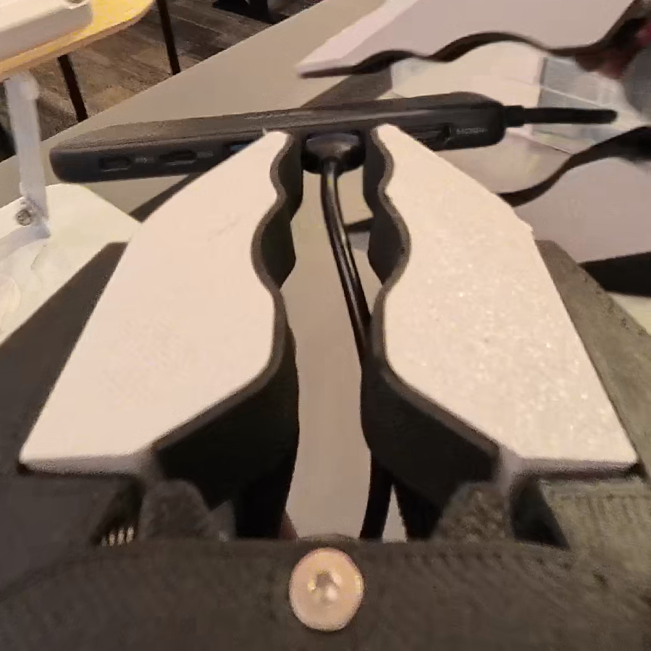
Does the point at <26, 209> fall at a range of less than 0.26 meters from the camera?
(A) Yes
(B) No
(B)

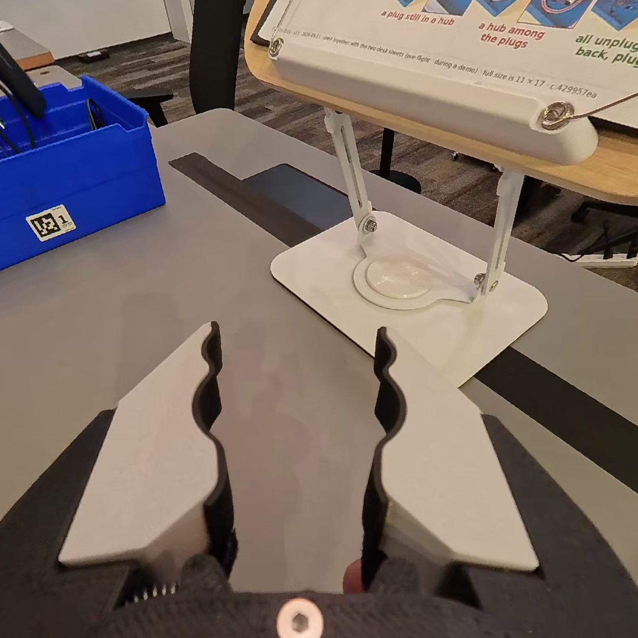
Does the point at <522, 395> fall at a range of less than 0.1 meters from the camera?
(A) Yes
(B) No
(B)

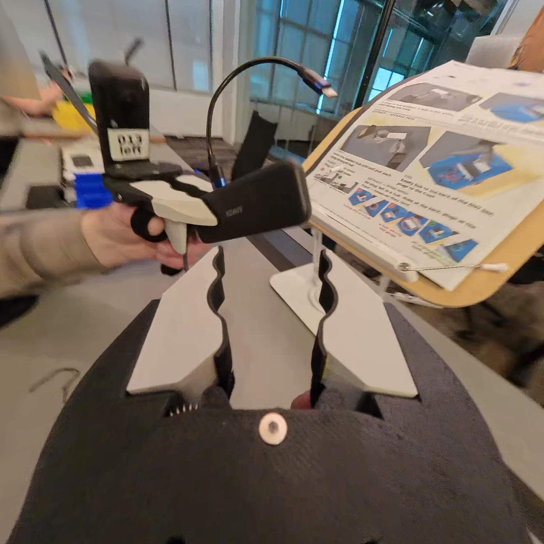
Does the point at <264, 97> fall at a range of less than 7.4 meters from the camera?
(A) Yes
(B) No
(A)

